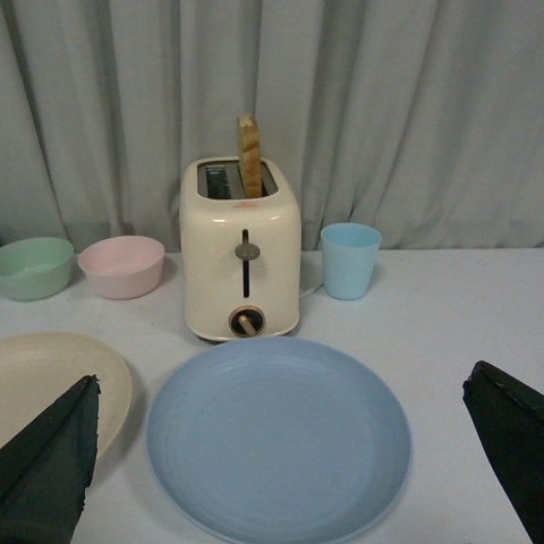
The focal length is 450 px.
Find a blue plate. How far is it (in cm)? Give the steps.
Pixel: (279, 441)
Edges: (146, 440), (410, 440)
Size in pixels = 410 - 146 = 264 px
Real size ≈ 22.3 cm
Depth = focal length · real size / size in pixels = 450 · 22.3 / 264 = 38.0 cm
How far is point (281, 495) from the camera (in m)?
0.355
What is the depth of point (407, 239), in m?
0.725
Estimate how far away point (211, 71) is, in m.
0.573
